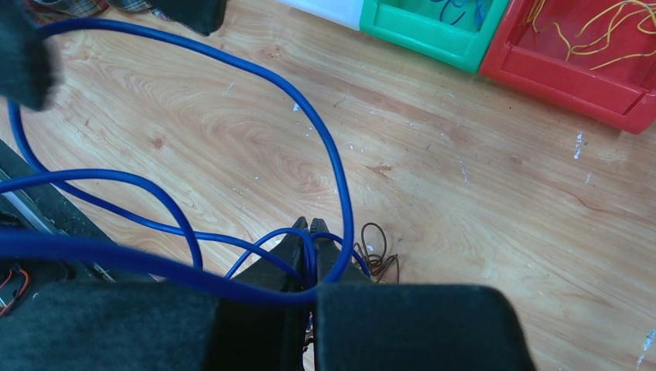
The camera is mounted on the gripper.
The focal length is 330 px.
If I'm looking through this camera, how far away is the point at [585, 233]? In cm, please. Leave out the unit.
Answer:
24.4
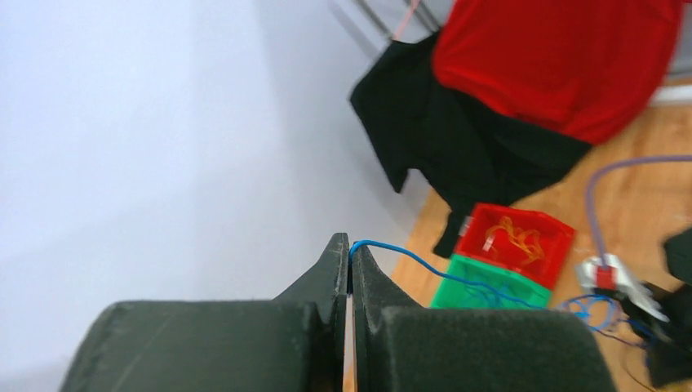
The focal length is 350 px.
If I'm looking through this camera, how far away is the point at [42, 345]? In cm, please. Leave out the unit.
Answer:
51.4
